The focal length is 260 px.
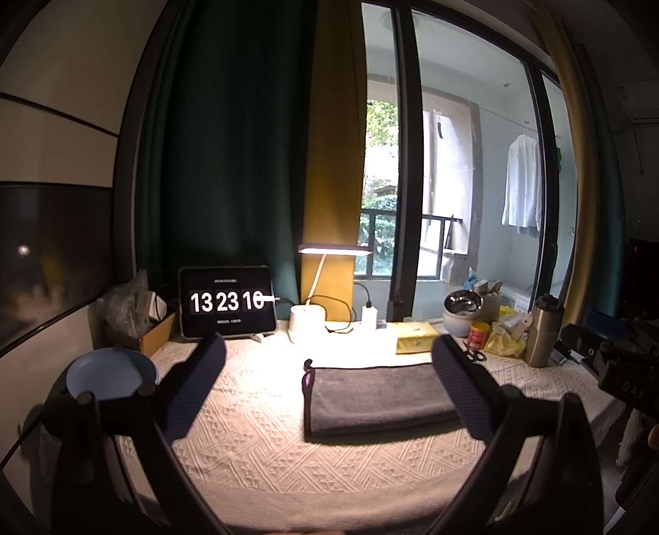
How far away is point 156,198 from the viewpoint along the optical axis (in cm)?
55.1

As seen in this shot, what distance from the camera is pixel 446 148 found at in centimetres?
237.8

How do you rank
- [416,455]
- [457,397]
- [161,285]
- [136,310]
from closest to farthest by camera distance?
[457,397] → [416,455] → [136,310] → [161,285]

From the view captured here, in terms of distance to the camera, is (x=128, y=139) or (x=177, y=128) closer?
(x=128, y=139)

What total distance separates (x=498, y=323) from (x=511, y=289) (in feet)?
6.49

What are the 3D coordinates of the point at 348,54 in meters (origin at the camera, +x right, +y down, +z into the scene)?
(0.055, -0.571, 0.512)

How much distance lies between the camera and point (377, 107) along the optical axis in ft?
6.73

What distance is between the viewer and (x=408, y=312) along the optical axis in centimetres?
86.9

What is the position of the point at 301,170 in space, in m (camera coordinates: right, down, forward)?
(-0.068, -0.240, 0.601)

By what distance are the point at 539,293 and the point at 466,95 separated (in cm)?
214.2

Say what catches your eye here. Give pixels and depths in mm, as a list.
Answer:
- white patterned tablecloth [253, 447]: 286 mm
- grey towel [376, 399]: 409 mm

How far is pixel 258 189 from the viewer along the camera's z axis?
2.012 ft

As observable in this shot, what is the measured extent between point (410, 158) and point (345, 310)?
0.54 meters

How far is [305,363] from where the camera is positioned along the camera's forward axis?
1.701 feet

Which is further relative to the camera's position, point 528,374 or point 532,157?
point 532,157

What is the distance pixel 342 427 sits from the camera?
32.7cm

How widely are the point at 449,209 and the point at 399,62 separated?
2090mm

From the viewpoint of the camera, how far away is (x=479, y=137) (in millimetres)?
2046
